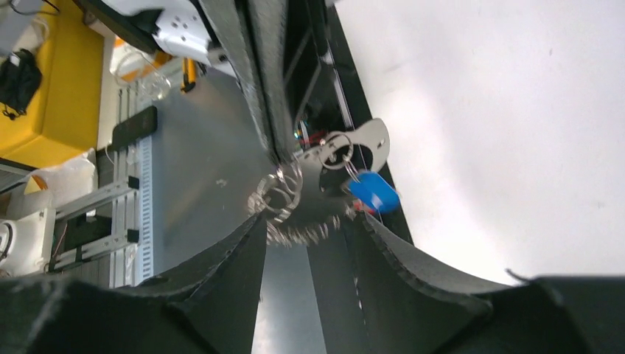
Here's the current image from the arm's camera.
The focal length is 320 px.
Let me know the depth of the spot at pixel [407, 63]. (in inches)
About 21.4 inches.
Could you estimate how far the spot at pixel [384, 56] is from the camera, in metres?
About 0.566 metres.
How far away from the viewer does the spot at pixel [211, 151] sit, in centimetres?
About 66.5 centimetres.
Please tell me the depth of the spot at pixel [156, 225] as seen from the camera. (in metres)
About 0.667 metres.
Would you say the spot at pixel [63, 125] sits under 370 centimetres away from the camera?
Yes.
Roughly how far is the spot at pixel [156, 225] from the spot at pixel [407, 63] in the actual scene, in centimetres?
About 58.8 centimetres.
